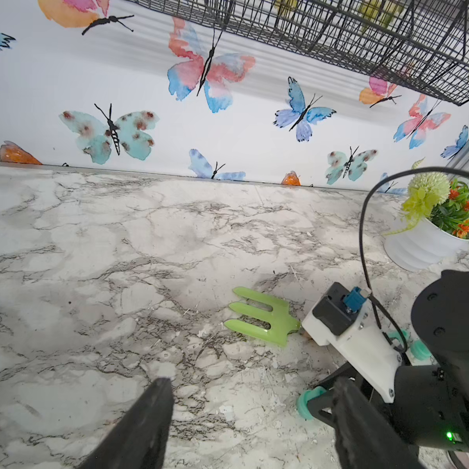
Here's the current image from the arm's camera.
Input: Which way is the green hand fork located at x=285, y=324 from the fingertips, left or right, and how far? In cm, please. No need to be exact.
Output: right by 5
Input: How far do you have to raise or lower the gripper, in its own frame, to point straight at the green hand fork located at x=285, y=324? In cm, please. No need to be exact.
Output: down by 18
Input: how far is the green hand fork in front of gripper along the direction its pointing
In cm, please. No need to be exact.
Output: 22
